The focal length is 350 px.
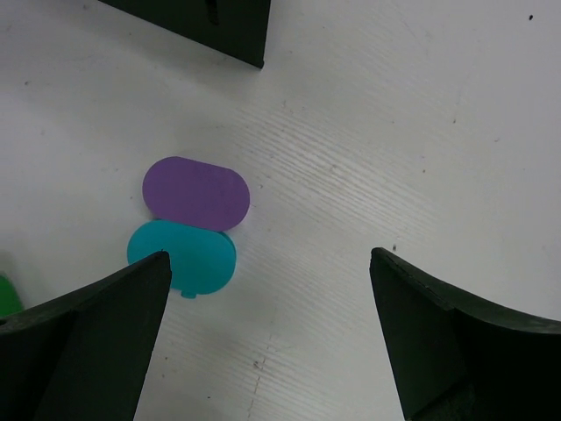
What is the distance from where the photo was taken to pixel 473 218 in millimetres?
256

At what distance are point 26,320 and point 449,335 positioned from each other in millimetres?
97

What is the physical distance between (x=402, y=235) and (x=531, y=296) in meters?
0.11

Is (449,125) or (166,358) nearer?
(166,358)

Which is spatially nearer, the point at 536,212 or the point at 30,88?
the point at 30,88

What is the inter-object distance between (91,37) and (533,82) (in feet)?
1.05

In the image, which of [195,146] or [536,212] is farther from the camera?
[536,212]

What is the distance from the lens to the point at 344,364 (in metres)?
0.24

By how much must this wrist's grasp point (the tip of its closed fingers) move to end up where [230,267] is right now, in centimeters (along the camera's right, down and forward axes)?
(-2.5, 1.3, 5.5)

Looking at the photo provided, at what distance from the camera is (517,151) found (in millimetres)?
260

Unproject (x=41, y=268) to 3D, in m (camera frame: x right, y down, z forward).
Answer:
(-0.156, 0.036, 0.222)

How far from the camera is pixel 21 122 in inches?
8.71

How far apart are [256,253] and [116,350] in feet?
0.46

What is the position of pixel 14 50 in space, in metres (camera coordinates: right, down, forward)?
(-0.173, -0.105, 0.221)

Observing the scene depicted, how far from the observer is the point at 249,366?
236 millimetres

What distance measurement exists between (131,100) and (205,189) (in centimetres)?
8.7

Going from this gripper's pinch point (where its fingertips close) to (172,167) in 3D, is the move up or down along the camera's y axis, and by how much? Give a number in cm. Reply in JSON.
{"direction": "up", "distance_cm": 4.6}

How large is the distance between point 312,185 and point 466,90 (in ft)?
0.45

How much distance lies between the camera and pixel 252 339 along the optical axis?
0.775 ft

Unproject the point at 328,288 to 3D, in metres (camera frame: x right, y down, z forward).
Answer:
(0.032, 0.053, 0.243)

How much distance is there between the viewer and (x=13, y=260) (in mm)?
220

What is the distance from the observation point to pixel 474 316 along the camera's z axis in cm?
7.5

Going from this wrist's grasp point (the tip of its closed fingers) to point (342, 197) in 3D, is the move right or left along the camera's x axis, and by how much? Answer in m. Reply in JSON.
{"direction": "right", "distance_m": 0.047}

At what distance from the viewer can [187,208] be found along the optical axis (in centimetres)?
20.2

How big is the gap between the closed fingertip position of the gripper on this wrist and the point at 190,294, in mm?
79
